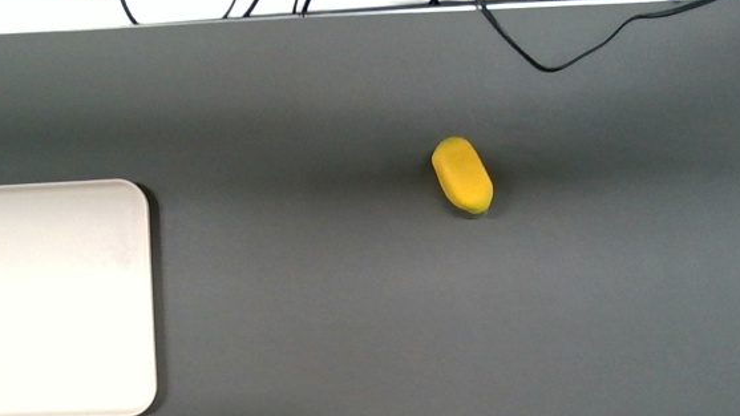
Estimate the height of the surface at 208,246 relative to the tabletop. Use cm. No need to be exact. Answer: 0cm
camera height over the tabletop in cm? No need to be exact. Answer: 57cm
